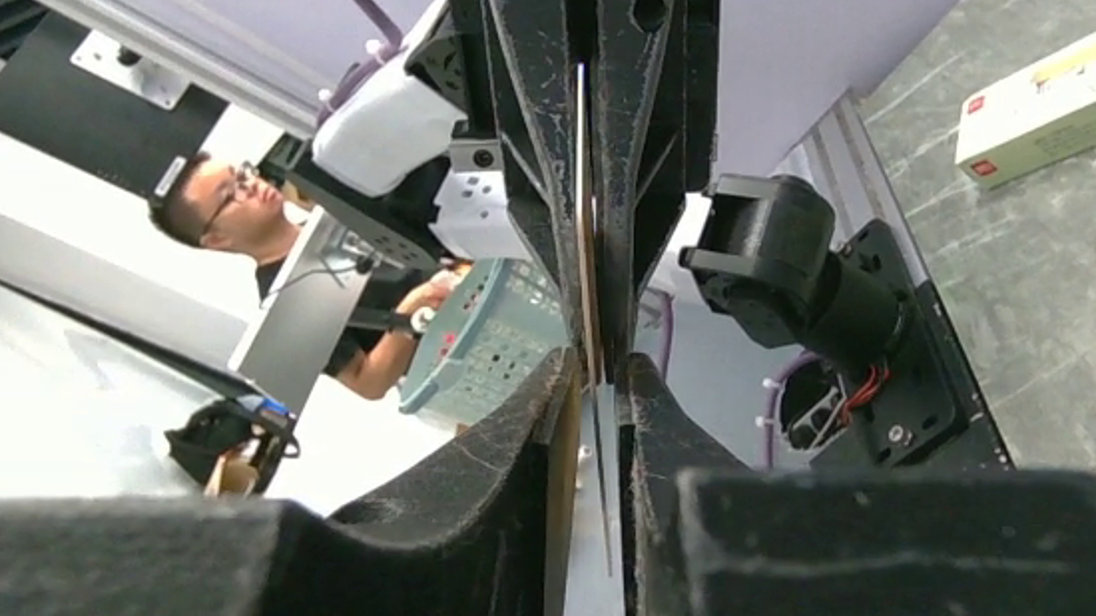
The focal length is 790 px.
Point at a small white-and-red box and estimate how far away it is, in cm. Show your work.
Pixel: (1063, 96)
Endpoints: (1038, 62), (1082, 149)
Apparent size = sqrt((1082 - 1038)**2 + (149 - 62)**2) = 97 px
Real size ~ 5.9 cm
Depth = focal length * real size / apparent size = 790 * 5.9 / 97 = 48.1 cm
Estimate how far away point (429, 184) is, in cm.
51.2
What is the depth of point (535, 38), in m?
0.178
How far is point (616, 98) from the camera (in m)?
0.175
